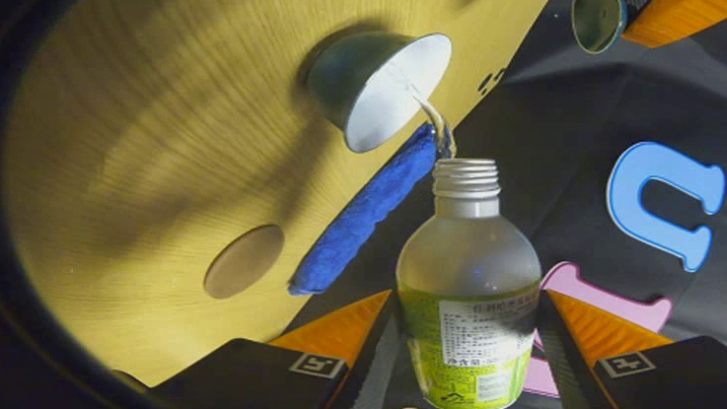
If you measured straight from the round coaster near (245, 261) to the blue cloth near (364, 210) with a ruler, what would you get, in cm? 18.7 centimetres
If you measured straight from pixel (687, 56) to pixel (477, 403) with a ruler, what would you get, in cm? 77.8 centimetres
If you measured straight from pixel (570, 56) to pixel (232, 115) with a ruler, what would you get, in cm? 68.6 centimetres
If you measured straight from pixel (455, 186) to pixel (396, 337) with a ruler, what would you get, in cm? 8.3 centimetres
